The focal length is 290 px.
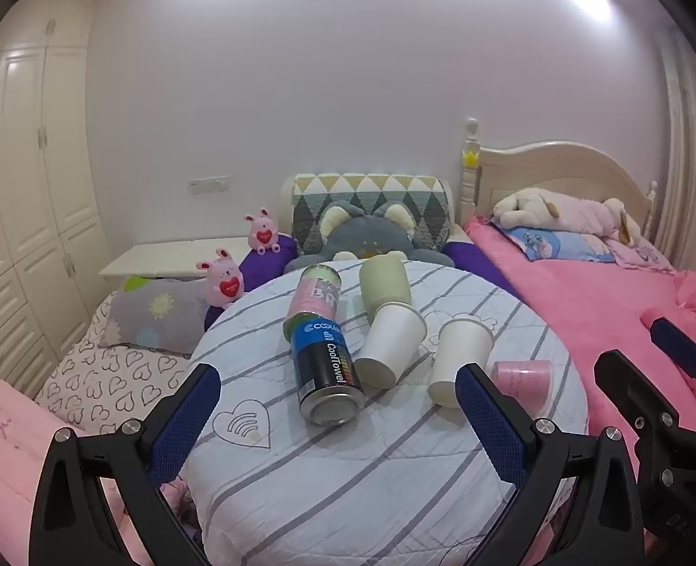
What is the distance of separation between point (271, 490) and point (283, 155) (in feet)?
4.272

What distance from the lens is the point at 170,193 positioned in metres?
1.305

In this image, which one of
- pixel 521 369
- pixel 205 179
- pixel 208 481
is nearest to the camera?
pixel 208 481

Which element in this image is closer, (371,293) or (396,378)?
(396,378)

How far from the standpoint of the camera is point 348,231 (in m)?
1.034

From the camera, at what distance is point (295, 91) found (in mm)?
1058

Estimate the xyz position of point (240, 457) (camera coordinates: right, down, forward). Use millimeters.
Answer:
(-102, 169, 224)

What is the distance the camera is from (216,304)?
2.222ft

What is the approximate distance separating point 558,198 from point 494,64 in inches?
28.29

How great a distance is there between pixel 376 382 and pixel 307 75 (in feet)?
4.172

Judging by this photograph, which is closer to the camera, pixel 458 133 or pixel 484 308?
pixel 484 308

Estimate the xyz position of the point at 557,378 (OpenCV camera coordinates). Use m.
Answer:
(0.281, 0.126, 0.289)

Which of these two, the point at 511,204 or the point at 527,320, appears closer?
the point at 527,320

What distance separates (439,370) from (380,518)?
15.9 cm

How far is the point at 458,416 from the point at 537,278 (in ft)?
2.539

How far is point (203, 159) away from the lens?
121.7 cm

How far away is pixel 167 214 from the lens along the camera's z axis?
1.363 meters

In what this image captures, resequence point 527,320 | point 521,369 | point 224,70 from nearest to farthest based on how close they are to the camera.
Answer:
point 521,369 < point 527,320 < point 224,70

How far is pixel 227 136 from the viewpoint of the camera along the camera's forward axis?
1.163m

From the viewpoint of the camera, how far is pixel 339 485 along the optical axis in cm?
20.5

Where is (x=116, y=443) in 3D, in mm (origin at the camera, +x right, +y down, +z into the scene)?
(-63, 45, 49)

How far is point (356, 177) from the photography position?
1185 millimetres

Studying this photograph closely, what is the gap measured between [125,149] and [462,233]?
188.9cm
